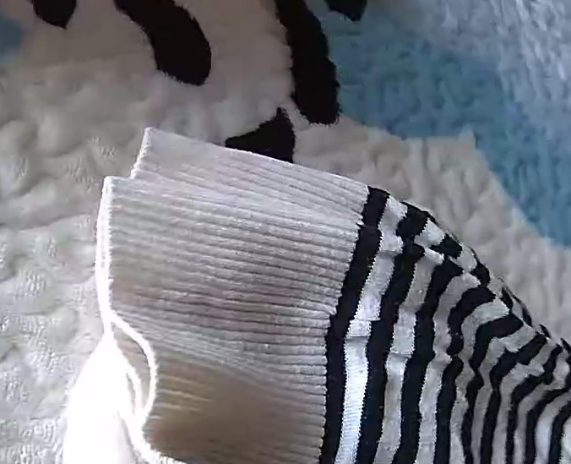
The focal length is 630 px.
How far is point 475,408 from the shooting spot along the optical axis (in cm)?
19.7

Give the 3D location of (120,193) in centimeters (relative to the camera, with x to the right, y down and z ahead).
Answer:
(-3.8, -1.0, 14.5)

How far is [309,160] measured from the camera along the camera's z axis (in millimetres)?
220

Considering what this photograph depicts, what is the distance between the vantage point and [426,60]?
28.0 cm

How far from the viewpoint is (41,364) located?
147 millimetres

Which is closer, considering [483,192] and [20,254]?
[20,254]

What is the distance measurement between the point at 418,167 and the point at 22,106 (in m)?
0.149

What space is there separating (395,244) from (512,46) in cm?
21.2

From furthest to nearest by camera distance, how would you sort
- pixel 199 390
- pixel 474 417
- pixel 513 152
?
pixel 513 152 > pixel 474 417 > pixel 199 390

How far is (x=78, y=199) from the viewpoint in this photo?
16.9 cm

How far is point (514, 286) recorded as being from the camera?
254mm

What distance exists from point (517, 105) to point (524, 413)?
0.537 ft

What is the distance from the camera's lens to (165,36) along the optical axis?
0.684ft

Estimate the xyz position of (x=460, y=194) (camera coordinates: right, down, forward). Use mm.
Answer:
(73, -17, 256)

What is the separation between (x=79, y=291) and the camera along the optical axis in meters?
0.160

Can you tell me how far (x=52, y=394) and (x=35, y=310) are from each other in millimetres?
22

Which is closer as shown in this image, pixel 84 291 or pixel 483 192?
pixel 84 291
